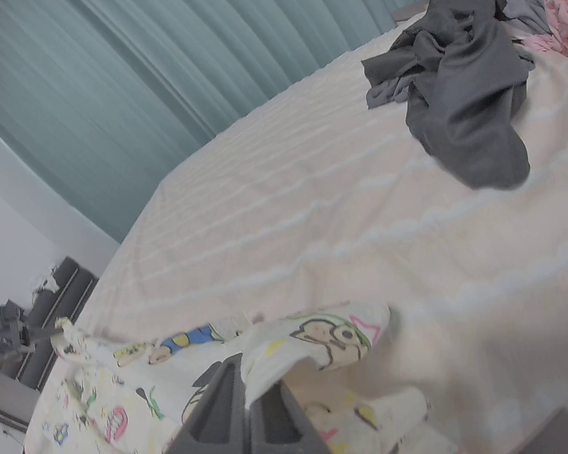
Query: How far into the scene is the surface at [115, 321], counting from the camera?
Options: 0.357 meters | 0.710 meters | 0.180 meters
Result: 0.357 meters
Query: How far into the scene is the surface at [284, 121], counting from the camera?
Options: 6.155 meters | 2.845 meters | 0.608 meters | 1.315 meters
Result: 0.608 meters
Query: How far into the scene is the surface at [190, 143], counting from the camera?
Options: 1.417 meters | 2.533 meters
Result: 1.417 meters
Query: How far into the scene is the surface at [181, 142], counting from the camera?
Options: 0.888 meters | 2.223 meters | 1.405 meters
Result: 1.405 meters
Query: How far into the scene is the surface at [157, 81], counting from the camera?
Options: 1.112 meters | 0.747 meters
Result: 1.112 meters
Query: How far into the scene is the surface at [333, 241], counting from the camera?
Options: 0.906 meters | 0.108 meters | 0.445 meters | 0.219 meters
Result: 0.219 meters
